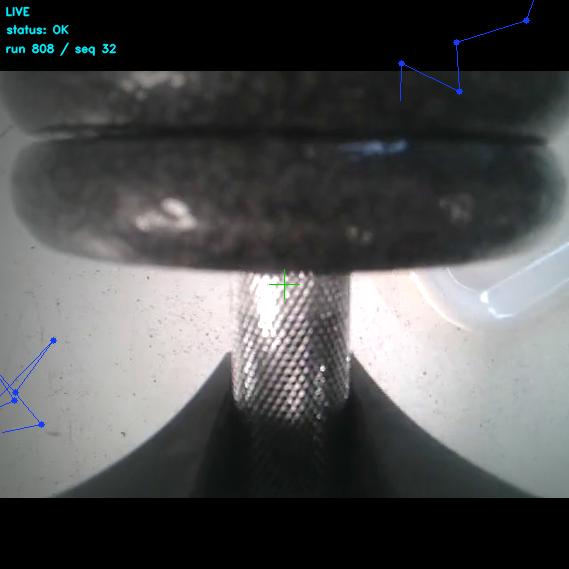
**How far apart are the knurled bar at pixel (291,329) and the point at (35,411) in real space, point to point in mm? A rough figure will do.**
139

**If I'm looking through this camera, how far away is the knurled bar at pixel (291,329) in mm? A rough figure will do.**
79

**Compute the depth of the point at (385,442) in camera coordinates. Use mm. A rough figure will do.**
71

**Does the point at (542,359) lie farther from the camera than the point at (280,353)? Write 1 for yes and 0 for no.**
1

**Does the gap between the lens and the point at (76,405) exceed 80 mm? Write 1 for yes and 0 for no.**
1

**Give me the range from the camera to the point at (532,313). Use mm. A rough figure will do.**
198

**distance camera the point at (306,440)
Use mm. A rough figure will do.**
82

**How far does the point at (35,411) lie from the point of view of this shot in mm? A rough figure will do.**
169

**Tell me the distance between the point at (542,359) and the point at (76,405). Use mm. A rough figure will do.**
196

